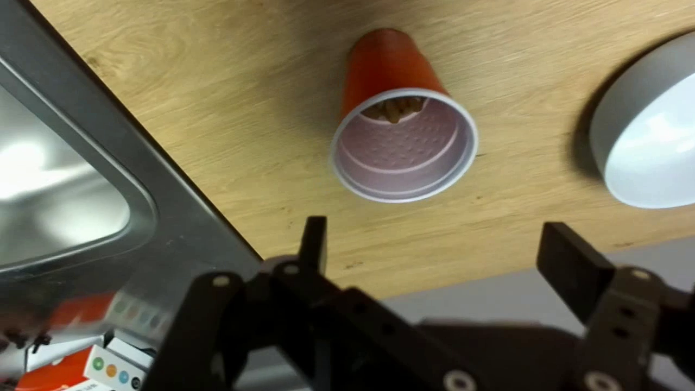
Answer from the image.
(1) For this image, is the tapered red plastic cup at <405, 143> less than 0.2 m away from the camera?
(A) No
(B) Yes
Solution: (A) No
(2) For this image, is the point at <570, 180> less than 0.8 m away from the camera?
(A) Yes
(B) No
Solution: (A) Yes
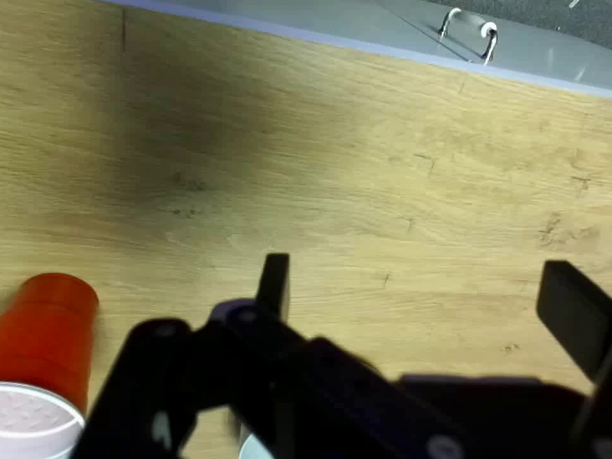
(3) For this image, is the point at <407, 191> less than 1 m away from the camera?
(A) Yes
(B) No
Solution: (A) Yes
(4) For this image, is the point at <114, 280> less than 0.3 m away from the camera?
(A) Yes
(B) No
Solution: (B) No
